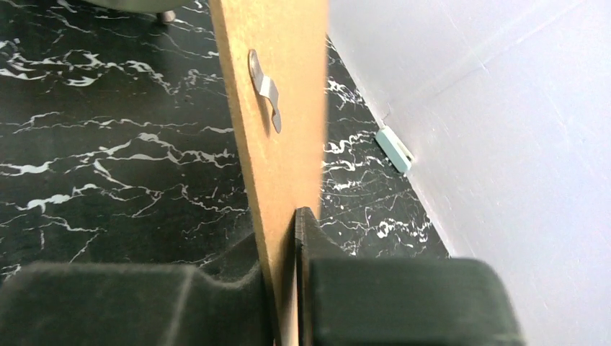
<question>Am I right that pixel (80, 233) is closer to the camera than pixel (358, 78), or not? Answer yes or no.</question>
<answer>yes</answer>
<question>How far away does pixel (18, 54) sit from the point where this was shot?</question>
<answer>311 mm</answer>
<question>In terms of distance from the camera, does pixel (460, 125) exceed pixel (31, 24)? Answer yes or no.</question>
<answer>yes</answer>
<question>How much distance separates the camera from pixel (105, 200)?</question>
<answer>297 mm</answer>
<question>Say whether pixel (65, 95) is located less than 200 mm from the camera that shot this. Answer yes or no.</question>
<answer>no</answer>
